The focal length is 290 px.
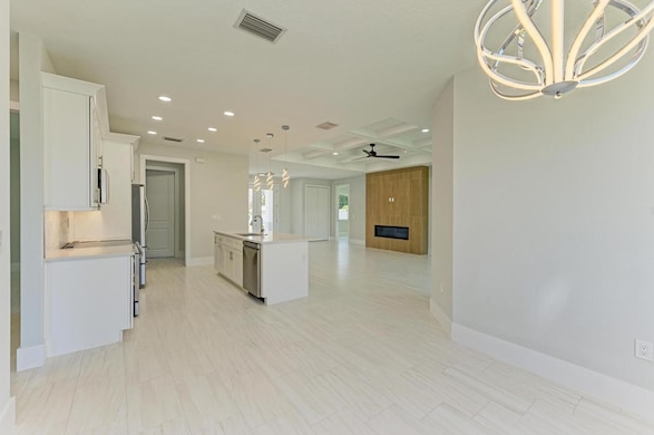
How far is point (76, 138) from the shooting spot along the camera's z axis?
2.64 meters

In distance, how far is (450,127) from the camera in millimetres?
3018

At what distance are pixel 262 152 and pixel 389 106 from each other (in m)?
3.91

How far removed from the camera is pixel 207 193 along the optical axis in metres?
6.91

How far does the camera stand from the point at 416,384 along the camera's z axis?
7.09 ft

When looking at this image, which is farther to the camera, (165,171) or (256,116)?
(165,171)

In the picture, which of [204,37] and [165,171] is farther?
[165,171]

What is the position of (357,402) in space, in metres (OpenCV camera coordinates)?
(0.20, 1.23, 1.96)

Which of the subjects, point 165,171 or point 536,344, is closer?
point 536,344

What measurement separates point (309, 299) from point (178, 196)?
5161mm

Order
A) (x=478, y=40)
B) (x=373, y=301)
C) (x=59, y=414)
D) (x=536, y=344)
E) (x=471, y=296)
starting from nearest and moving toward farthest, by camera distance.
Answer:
(x=478, y=40), (x=59, y=414), (x=536, y=344), (x=471, y=296), (x=373, y=301)

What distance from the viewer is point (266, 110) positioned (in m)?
4.08

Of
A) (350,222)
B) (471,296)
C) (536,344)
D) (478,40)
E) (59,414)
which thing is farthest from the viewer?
(350,222)

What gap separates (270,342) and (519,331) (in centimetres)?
222

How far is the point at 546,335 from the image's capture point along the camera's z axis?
2.26m

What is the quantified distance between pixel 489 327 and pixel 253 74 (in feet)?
11.0

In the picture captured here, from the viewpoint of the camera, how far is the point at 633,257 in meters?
1.87

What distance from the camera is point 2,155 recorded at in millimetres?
1615

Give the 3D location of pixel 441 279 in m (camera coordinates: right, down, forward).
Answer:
(1.32, 0.71, 3.33)

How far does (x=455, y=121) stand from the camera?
288 cm

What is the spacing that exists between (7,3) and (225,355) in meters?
2.76

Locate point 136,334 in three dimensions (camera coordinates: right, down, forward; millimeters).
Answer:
(-1947, 1189, 3058)

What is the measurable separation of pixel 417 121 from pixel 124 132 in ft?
16.7
